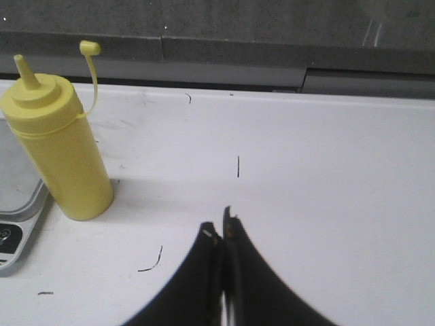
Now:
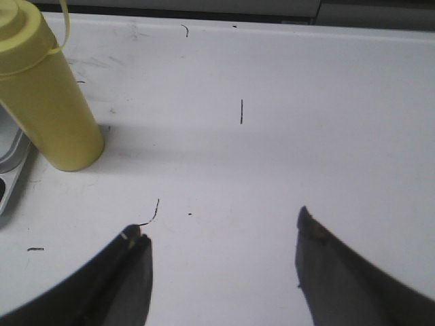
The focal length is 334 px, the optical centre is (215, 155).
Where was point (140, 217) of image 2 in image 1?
[144, 263]
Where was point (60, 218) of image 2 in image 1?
[70, 264]
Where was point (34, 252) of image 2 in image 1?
[44, 296]
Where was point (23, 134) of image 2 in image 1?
[43, 185]
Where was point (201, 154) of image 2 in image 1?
[201, 205]
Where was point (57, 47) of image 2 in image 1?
[83, 112]
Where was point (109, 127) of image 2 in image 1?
[119, 181]
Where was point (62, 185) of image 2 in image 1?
[74, 233]
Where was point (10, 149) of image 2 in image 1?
[30, 199]
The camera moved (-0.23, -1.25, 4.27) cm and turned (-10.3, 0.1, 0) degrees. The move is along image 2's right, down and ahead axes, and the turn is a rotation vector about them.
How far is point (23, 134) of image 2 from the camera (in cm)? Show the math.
Match in image 1: (43, 185)
Lens distortion: small
Without the rotation = (43, 185) rotated by (10.3, -0.1, 0) degrees = (42, 125)
Disparity in x = 42 − 23 = 19 px
Pixels from centre = 42 − 215 = -173 px
Depth = (focal length × move right − pixels from centre × move ahead) / disparity = (334 × (-0.23) − (-173) × 4.27) / 19 = (-76.82 − (-738.71)) / 19 = 661.89 / 19 = 34.8 cm
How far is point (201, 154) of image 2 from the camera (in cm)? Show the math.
Match in image 1: (201, 205)
Lens distortion: small
Without the rotation = (201, 205) rotated by (10.3, -0.1, 0) degrees = (201, 145)
Disparity in y = 145 − 154 = -9 px, too small to triangulate
Estimated depth ≈ 38.3 cm
